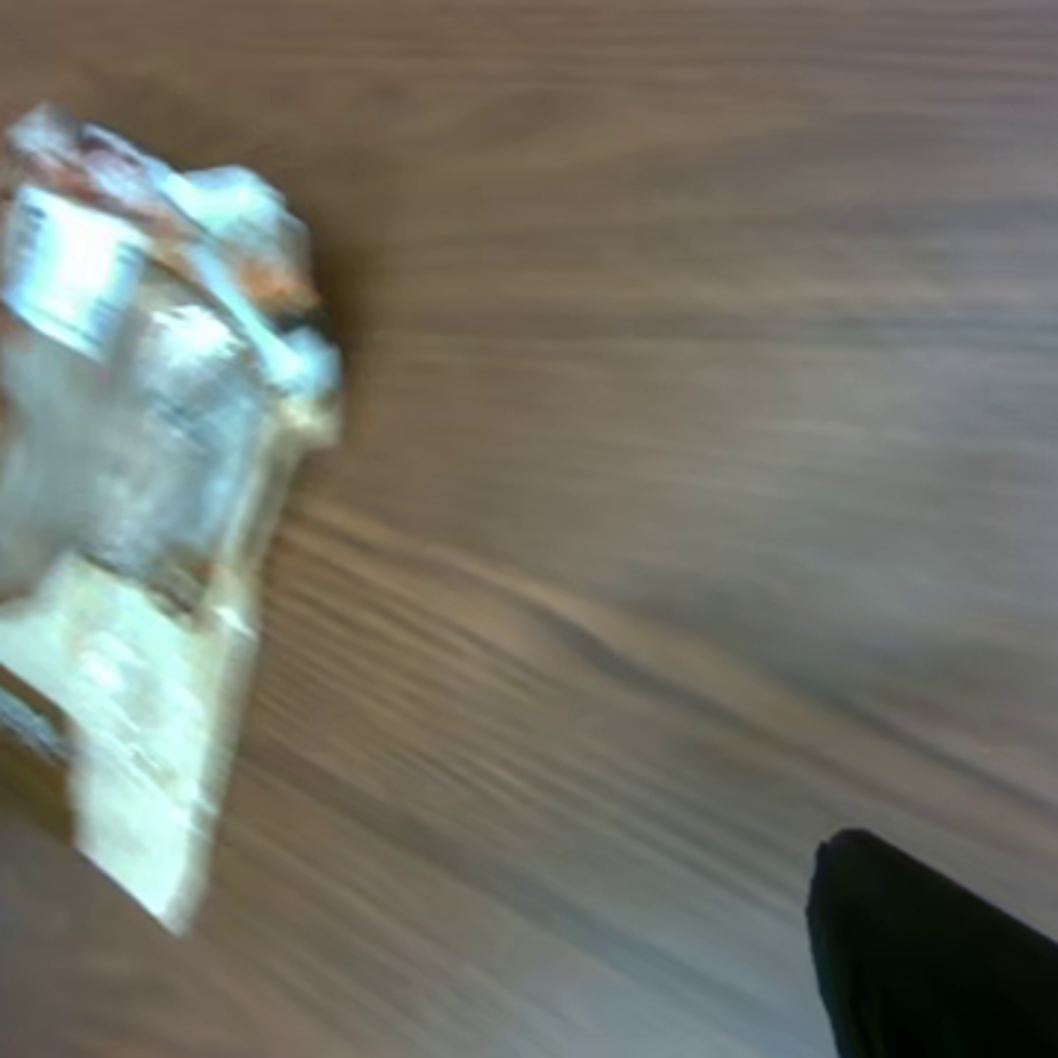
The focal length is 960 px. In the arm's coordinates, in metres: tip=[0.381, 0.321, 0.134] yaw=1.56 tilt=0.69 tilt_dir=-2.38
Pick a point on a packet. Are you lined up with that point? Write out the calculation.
Packet: at (77, 633)
Spot straight below the gripper: (729, 704)
Gap right in the image ≈ -0.182 m
Gap up in the image ≈ 0.012 m
Image right, in the arm's axes = (cos(yaw), sin(yaw)) = (cos(1.56), sin(1.56)) = (0.011, 1.000)
Image up, in the arm's axes = (-sin(yaw), cos(yaw)) = (-1.000, 0.011)
Move = gap right · image right + gap up · image up = -0.182 · (0.011, 1.000) + 0.012 · (-1.000, 0.011) = (-0.014, -0.182) m
Goal = tip + move = (0.381, 0.321) + (-0.014, -0.182) = (0.367, 0.139) m
Length of the move = √((-0.014)² + (-0.182)²) = 0.183 m
Lined up (within 0.02 m)? 0.183 ≥ 0.02, so no
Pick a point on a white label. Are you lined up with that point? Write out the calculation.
White label: at (77, 260)
Spot straight below the gripper: (729, 704)
Gap right in the image ≈ -0.182 m
Gap up in the image ≈ 0.123 m
Image right, in the arm's axes = (cos(yaw), sin(yaw)) = (cos(1.56), sin(1.56)) = (0.011, 1.000)
Image up, in the arm's axes = (-sin(yaw), cos(yaw)) = (-1.000, 0.011)
Move = gap right · image right + gap up · image up = -0.182 · (0.011, 1.000) + 0.123 · (-1.000, 0.011) = (-0.125, -0.181) m
Goal = tip + move = (0.381, 0.321) + (-0.125, -0.181) = (0.256, 0.140) m
Length of the move = √((-0.125)² + (-0.181)²) = 0.220 m
Lined up (within 0.02 m)? 0.220 ≥ 0.02, so no
